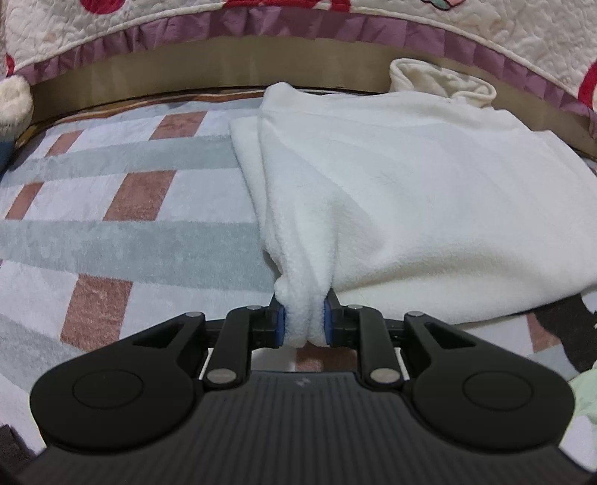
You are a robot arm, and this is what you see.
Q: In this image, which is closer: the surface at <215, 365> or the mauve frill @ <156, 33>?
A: surface at <215, 365>
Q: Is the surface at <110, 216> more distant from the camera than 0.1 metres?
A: Yes.
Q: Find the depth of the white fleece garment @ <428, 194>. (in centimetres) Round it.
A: 19
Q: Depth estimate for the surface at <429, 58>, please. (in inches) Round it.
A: 13
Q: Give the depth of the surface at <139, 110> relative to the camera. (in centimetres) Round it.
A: 37
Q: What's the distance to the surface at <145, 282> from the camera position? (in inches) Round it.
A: 8
